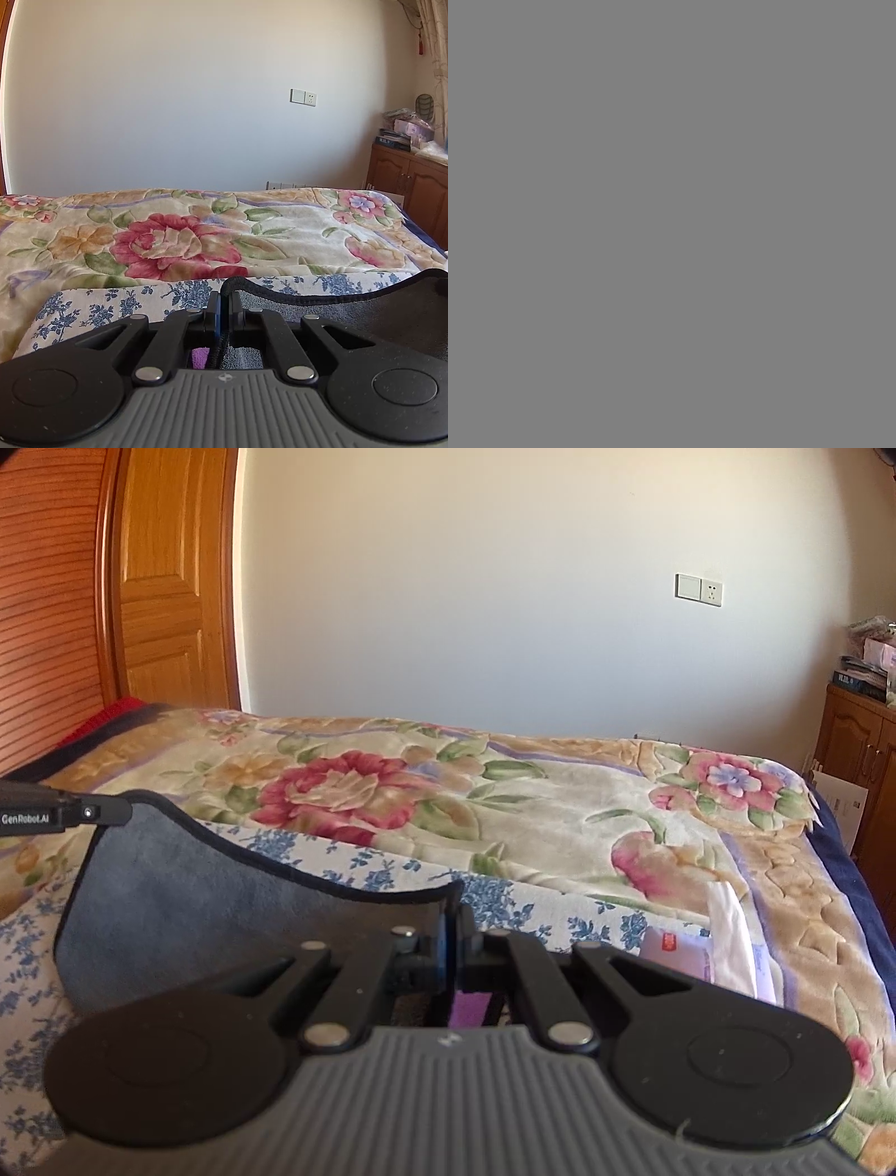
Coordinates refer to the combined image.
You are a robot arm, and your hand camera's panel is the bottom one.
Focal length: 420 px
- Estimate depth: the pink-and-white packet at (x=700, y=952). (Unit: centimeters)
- 19.2 cm
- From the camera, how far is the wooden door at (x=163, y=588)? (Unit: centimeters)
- 113.9 cm
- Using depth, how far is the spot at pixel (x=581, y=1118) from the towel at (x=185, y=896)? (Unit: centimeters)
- 22.8 cm
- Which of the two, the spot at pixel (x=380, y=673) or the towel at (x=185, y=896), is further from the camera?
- the spot at pixel (x=380, y=673)
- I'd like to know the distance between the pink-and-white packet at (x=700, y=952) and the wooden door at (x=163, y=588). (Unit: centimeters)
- 184.8 cm
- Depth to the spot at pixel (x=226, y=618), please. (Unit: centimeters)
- 150.2 cm
